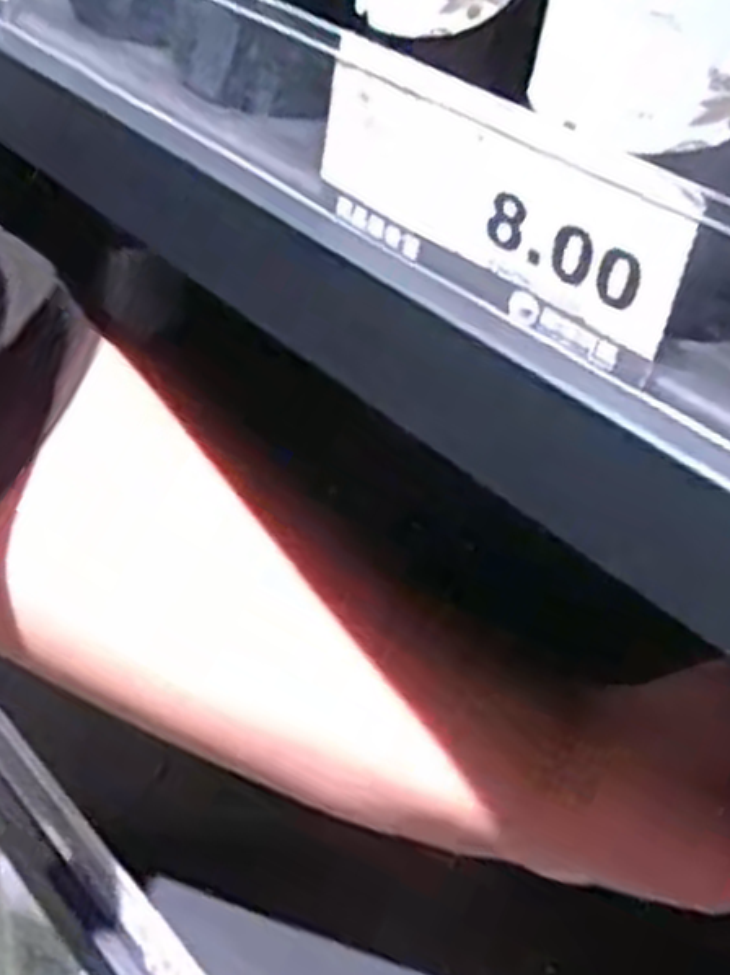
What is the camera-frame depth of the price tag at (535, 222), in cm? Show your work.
Edge pixels: (325, 128), (679, 288)
Physical size parallel to the image plane ≈ 7.8 cm
Size in pixels = √((679 - 325)² + (288 - 128)²) = 388 px
Focal length ≈ 1210 px
Distance = focal length · physical size / size in pixels = 1210 · 7.8 / 388 = 24.3 cm
